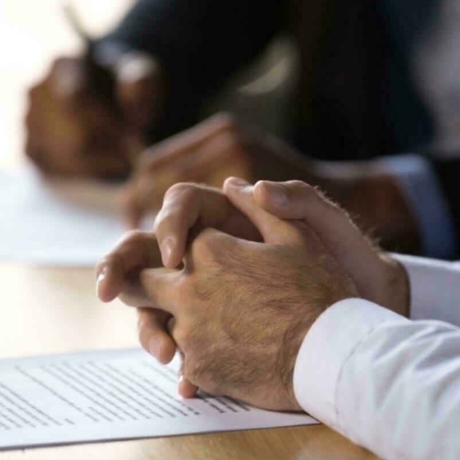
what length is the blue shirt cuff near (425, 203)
approx. 9.3 cm
